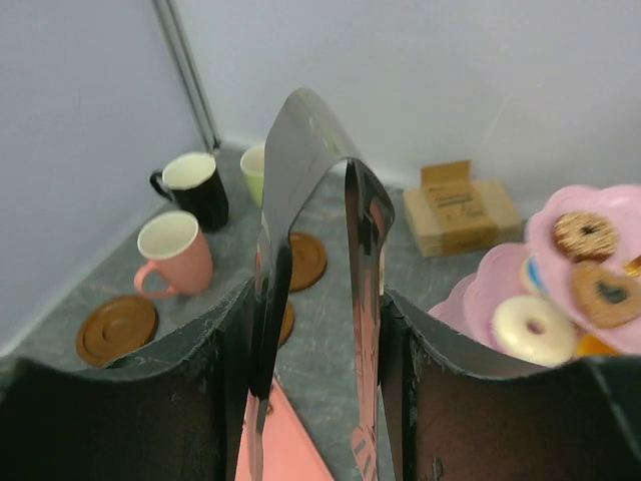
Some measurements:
(1) Assuming the axes x right, y down, z forward, what is the location of the heart cookie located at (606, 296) in metres relative to the camera?
Solution: [0.200, 0.038, 0.270]
